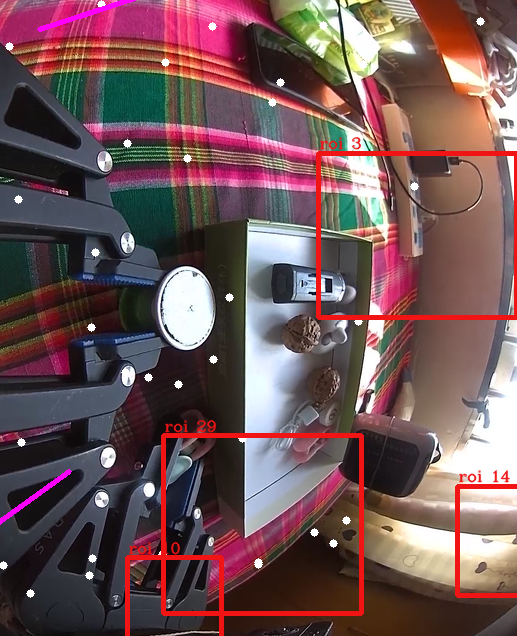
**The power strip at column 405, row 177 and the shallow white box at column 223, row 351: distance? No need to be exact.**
37cm

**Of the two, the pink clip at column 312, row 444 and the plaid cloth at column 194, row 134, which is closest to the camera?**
the plaid cloth

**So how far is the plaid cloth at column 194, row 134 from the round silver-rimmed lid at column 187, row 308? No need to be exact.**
10cm

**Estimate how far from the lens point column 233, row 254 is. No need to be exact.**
12cm

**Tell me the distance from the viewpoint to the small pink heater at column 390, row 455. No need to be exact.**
29cm

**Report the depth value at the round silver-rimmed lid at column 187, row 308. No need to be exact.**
10cm

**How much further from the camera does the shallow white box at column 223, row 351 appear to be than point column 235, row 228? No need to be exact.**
2cm

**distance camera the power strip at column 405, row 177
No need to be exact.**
32cm

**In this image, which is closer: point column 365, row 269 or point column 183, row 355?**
point column 183, row 355

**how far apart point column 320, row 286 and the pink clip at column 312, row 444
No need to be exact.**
15cm

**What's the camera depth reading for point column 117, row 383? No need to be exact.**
7cm

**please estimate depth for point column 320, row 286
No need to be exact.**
19cm

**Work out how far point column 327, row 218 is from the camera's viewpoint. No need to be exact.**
22cm

